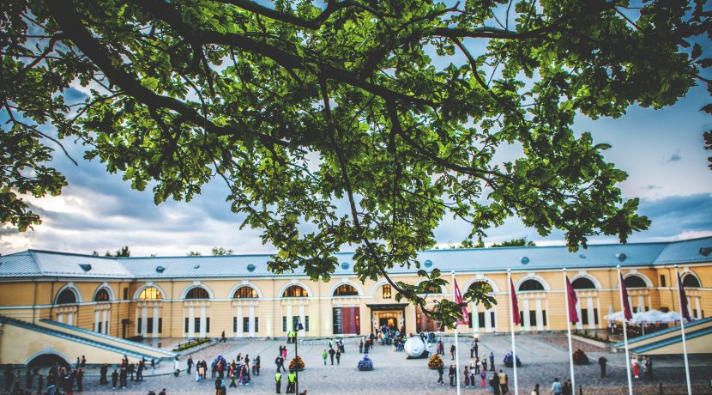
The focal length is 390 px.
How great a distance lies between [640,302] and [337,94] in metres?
45.1

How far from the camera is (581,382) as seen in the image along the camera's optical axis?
22.7 metres

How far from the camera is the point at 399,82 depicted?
5.54 m

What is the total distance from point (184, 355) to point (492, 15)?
34.7 metres

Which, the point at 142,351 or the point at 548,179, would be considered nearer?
the point at 548,179

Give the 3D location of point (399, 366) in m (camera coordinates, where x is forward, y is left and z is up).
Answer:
(27.77, -3.05, -11.85)

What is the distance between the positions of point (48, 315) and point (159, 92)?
3474cm

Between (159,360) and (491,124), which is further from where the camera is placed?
(159,360)

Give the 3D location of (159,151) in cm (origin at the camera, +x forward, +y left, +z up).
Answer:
(621, 309, 72)

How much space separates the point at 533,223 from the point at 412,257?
2.33 m

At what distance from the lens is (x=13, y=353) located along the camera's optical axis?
2839cm

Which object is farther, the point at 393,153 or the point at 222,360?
the point at 222,360

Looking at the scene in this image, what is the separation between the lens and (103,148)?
631cm

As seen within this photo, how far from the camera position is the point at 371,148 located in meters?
6.27

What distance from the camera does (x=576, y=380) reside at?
23016 mm

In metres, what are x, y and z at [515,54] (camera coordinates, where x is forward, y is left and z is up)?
(5.37, -2.17, 1.94)

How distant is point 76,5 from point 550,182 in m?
6.67

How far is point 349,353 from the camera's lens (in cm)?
3334

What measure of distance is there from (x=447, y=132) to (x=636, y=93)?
7.26ft

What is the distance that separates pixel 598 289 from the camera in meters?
39.4

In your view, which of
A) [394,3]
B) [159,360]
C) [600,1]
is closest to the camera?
[600,1]

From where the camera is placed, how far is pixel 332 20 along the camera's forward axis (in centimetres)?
619

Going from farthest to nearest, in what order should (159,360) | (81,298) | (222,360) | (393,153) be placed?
(81,298)
(159,360)
(222,360)
(393,153)
